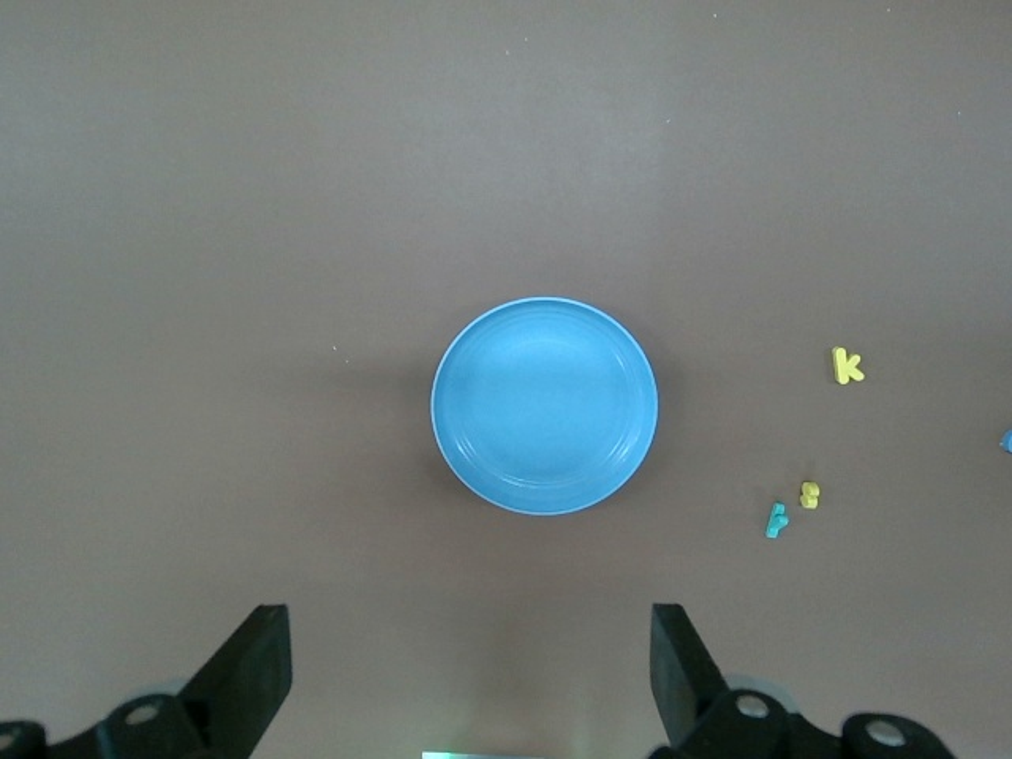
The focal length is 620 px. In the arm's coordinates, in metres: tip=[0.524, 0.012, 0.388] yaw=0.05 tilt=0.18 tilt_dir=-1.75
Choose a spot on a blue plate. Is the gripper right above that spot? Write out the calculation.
Blue plate: at (546, 407)
Spot straight below the gripper: (516, 340)
Error right in the picture ≈ 0.026 m
Error up in the picture ≈ -0.061 m
Picture right, in the arm's axes = (cos(yaw), sin(yaw)) = (cos(0.05), sin(0.05)) = (0.999, 0.050)
Picture up, in the arm's axes = (-sin(yaw), cos(yaw)) = (-0.050, 0.999)
Move = error right × picture right + error up × picture up = 0.026 × (0.999, 0.050) + (-0.061) × (-0.050, 0.999) = (0.029, -0.060) m
Goal = tip + move = (0.524, 0.012) + (0.029, -0.060) = (0.553, -0.048) m
Distance to move = √(0.029² + (-0.060)²) = 0.067 m
Lined up (within 0.02 m)? 0.067 ≥ 0.02, so no
